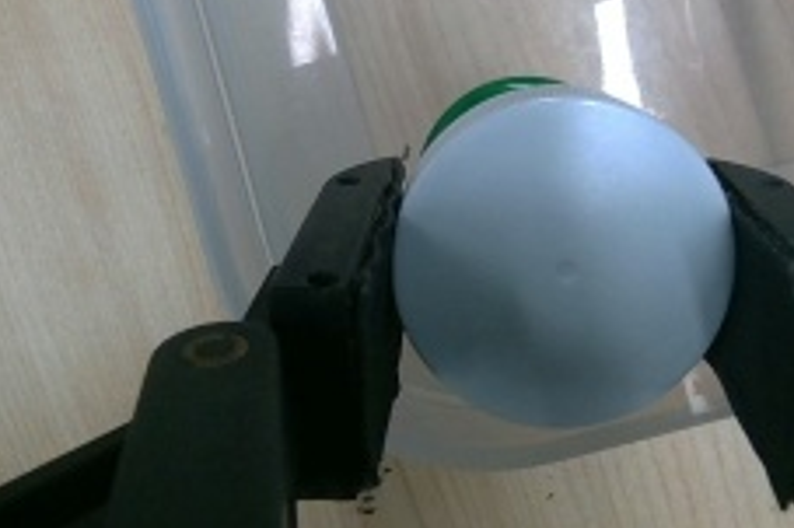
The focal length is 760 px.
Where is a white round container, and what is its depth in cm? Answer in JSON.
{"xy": [561, 257], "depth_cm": 8.6}
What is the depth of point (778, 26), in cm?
18.9
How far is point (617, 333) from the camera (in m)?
0.088
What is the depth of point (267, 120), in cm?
19.1
